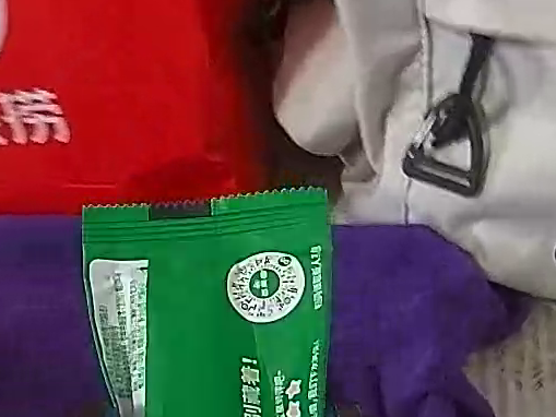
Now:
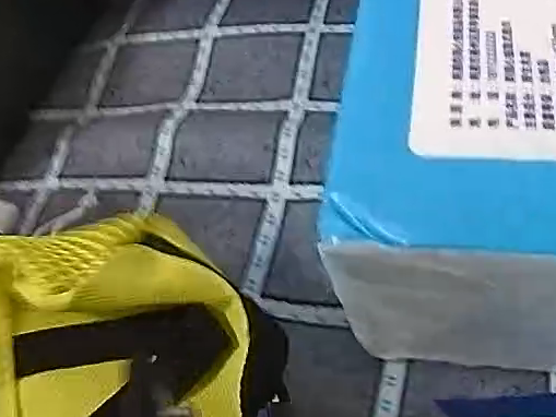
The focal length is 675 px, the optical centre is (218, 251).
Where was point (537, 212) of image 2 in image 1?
out of view
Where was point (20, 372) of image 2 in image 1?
out of view
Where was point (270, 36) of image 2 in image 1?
out of view
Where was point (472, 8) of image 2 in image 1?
out of view
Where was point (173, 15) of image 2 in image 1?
out of view
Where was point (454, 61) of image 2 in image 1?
out of view
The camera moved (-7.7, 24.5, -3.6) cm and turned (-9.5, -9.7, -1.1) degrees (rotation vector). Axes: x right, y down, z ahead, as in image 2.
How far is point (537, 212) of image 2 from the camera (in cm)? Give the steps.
Same point in image 1: out of view, so can't triangulate
Depth by eye: about 11.4 cm
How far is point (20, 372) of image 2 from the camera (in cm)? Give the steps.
Same point in image 1: out of view, so can't triangulate
Depth by eye: about 15.2 cm
